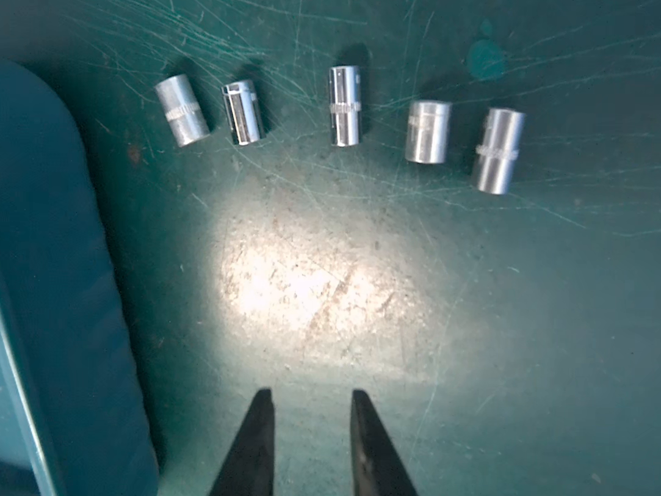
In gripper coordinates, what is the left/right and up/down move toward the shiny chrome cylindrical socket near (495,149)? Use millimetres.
Right: 61 mm and up: 42 mm
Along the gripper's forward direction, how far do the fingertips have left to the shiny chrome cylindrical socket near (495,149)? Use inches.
2.4 in
